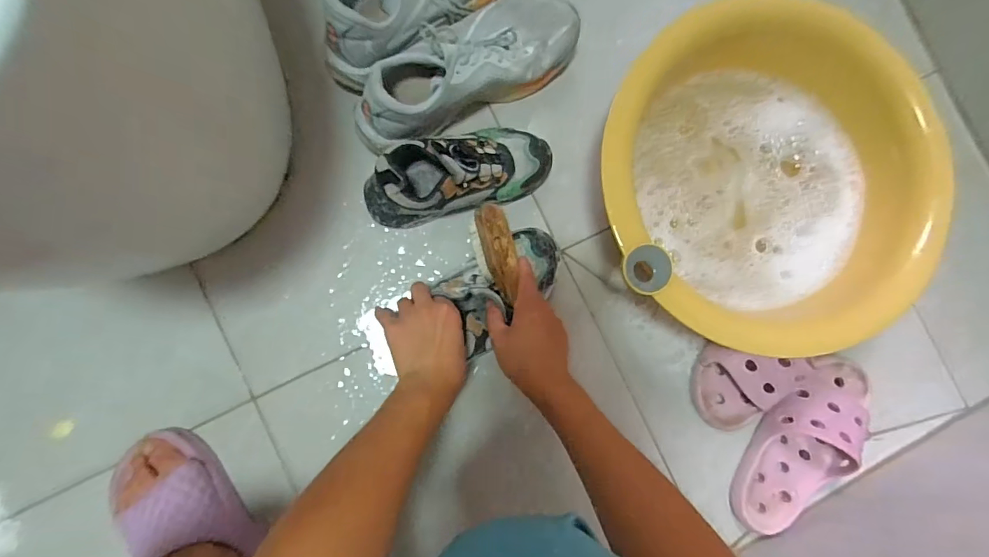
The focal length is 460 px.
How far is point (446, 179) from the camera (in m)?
0.49
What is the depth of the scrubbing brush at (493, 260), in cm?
49.6
